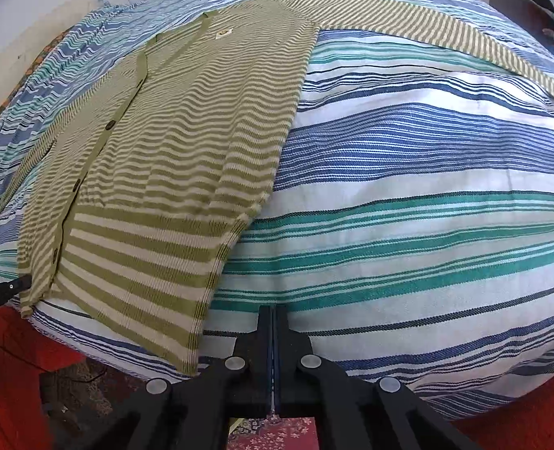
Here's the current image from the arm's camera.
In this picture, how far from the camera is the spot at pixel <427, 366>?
79 mm
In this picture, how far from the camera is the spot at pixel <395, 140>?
117 mm
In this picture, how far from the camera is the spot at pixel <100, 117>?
270 mm
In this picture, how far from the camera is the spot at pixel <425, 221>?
97 mm
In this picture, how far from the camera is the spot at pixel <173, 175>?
151 mm
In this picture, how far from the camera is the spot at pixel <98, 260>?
146 mm
